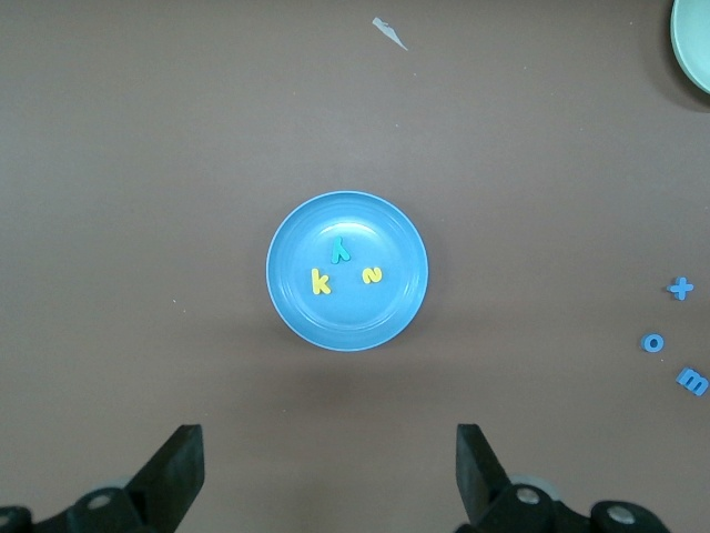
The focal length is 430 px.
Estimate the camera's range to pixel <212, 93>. 52.7 cm.
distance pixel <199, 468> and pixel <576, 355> 54.2 cm.
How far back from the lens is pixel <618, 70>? 52.8 cm.
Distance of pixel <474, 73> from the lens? 52.7 cm.
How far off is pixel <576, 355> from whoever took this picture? 56.5 cm.
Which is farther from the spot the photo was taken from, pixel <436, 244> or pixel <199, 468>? Pixel <436, 244>.
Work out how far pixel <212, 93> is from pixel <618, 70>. 50.3 cm.
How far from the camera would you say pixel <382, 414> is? 57.2 cm.
